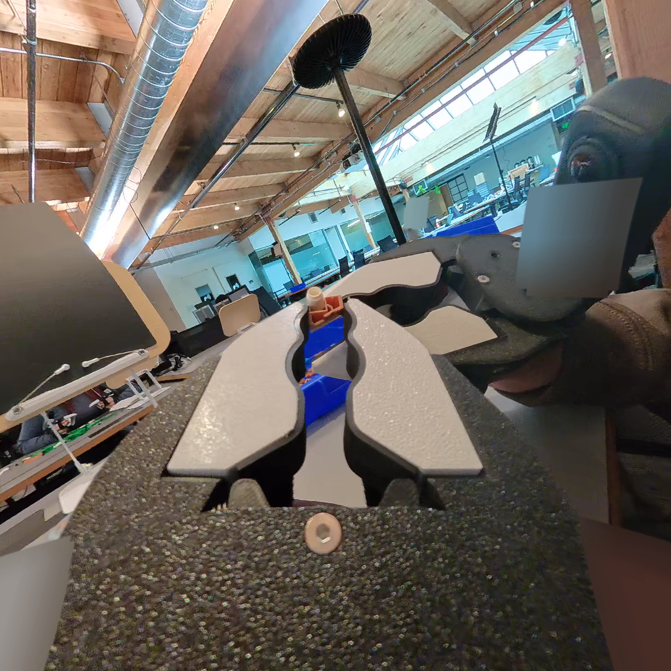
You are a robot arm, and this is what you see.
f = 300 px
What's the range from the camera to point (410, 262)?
Around 18.3 cm.
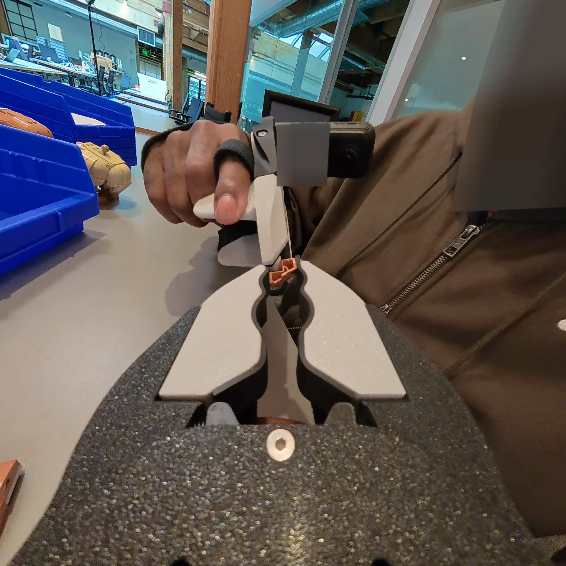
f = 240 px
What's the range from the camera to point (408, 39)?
Around 168.6 cm.
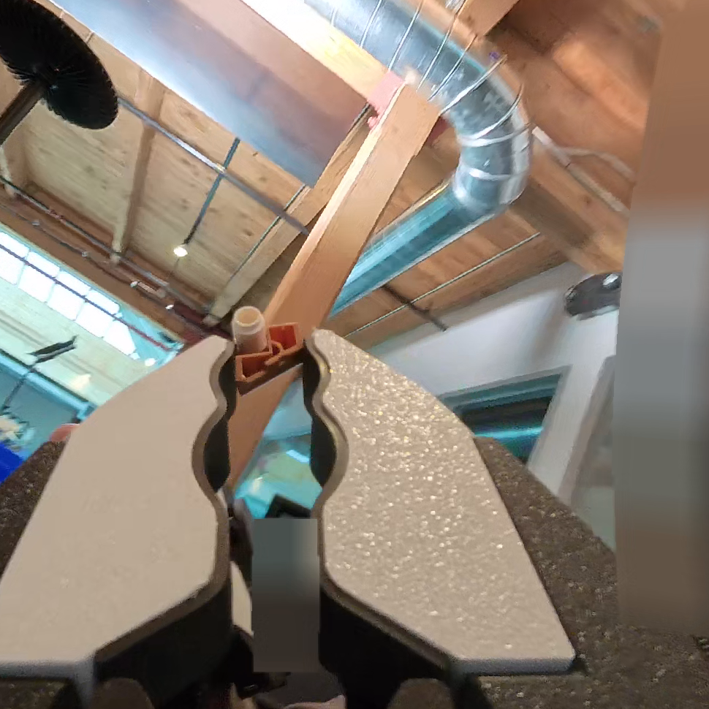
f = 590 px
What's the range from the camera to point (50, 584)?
Around 6.5 cm.
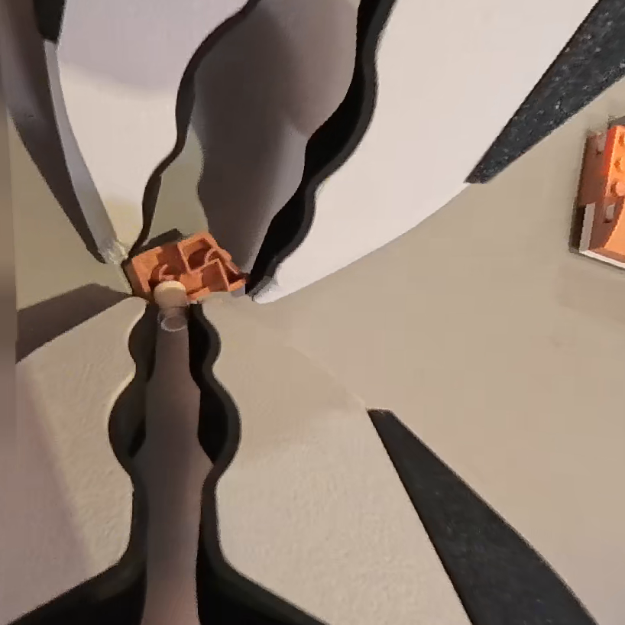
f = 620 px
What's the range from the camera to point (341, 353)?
Around 17.7 cm.
